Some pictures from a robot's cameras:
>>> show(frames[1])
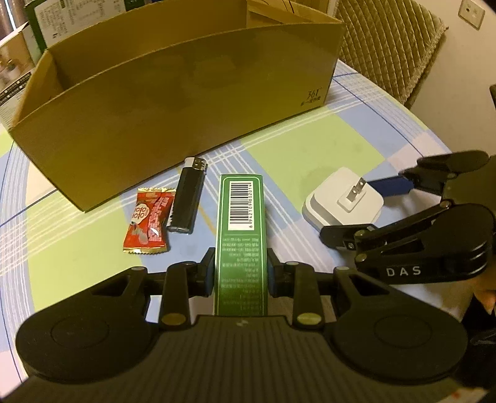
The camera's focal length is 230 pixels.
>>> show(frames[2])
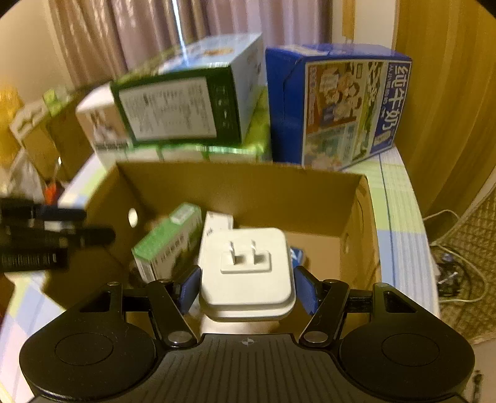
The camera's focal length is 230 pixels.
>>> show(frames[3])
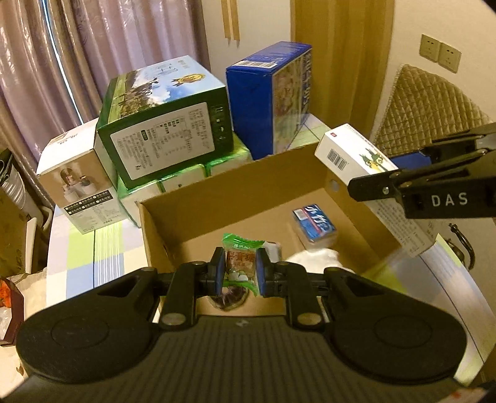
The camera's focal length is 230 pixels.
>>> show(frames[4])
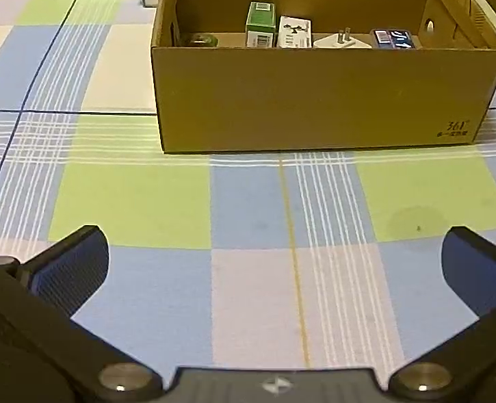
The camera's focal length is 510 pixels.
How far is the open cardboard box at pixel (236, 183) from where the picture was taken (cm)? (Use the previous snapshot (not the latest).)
34.8

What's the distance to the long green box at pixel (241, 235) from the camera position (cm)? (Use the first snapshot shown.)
13.5

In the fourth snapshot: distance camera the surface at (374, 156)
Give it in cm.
51.5

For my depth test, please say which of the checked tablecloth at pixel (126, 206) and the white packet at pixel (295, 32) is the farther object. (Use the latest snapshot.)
white packet

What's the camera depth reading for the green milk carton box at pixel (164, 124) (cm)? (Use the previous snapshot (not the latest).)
31.3

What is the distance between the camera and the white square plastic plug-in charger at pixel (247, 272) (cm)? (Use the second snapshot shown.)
12.3

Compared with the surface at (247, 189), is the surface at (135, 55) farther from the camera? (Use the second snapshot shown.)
Yes.

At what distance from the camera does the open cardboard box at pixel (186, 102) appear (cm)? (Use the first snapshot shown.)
17.9

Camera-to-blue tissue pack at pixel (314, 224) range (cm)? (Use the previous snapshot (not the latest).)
35.9

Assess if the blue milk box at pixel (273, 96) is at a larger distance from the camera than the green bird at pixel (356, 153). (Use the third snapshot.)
Yes.

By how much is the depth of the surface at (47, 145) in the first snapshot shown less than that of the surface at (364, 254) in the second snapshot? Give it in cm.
7.0

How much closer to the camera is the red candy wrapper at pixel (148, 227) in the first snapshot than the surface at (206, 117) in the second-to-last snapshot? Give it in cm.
14.8

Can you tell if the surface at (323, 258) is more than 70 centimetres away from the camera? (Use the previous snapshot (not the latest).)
No.

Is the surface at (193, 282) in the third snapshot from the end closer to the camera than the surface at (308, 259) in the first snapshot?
Yes.

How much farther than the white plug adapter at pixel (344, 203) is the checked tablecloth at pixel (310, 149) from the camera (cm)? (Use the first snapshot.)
7.8

